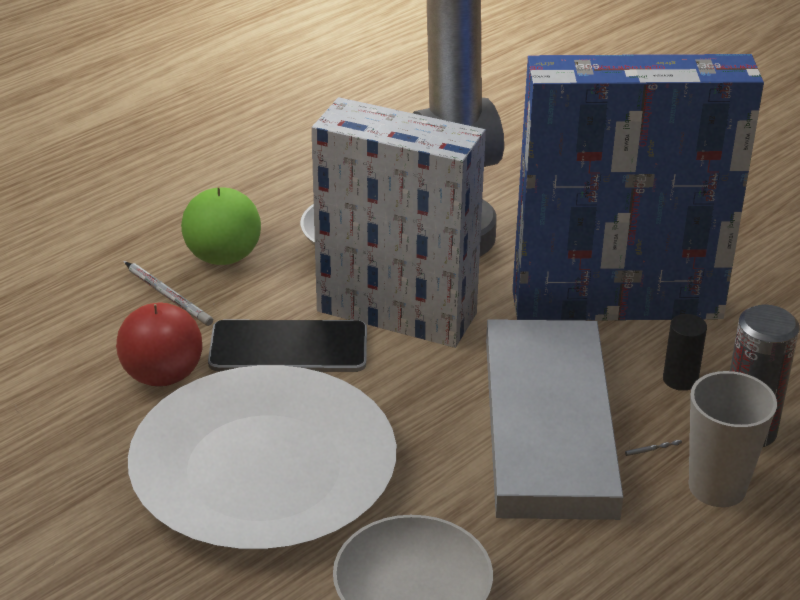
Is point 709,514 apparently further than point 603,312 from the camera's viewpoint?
No

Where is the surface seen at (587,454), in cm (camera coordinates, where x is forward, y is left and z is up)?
(139.4, -16.8, -13.8)

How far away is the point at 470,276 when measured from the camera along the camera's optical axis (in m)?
1.545

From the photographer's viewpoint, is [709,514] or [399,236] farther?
[399,236]

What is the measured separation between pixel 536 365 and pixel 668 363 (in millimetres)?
128

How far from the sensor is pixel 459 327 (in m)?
1.553

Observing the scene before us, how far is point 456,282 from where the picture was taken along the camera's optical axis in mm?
1509

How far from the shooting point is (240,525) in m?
1.350

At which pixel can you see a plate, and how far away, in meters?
[262, 456], 1.425 meters

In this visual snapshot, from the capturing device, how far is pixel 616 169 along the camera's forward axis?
1.485 m

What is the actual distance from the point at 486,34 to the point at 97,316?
0.753 metres

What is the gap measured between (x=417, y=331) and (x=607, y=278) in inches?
7.80

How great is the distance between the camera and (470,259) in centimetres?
153.0

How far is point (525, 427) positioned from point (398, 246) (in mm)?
223

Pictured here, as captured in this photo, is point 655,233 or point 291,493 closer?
point 291,493

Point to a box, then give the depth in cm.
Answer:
(632, 184), 149.6 cm

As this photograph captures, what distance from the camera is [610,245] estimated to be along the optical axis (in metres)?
1.538

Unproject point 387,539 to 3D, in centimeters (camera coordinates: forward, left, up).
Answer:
(132.7, 1.1, -20.4)

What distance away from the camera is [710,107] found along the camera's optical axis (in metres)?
1.446
